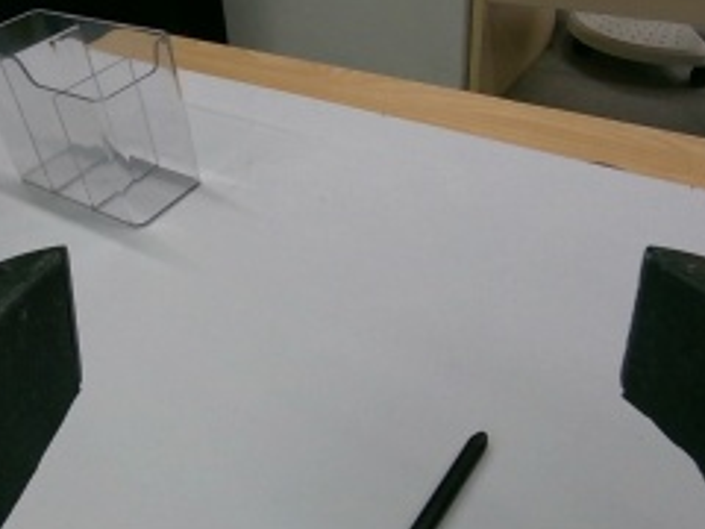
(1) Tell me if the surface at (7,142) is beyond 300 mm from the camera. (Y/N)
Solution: Y.
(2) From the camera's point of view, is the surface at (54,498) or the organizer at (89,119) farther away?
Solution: The organizer at (89,119).
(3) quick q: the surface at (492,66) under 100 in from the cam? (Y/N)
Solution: Y.
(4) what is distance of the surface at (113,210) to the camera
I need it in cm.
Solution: 38 cm.
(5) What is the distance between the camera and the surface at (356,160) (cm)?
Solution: 42 cm.
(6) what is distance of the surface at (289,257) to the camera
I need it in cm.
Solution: 35 cm.
